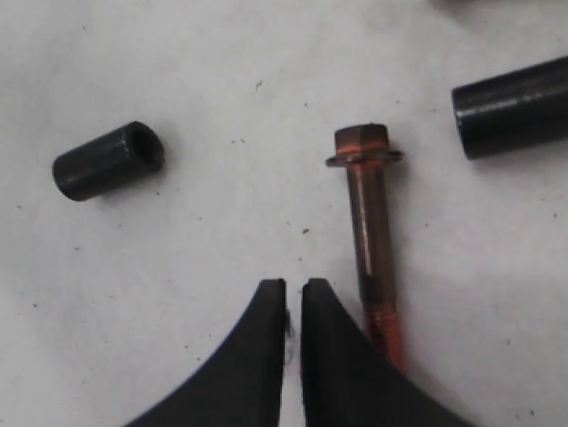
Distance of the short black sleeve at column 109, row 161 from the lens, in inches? Roughly 6.0in
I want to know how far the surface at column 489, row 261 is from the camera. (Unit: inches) Roughly 4.8in
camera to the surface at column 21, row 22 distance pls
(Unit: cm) Roughly 19.2cm
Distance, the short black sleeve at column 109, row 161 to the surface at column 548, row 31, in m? Roughly 0.130m
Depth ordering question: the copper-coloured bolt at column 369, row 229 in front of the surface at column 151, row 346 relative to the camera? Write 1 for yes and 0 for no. 1
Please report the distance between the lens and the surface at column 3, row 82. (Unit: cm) Roughly 19.8cm
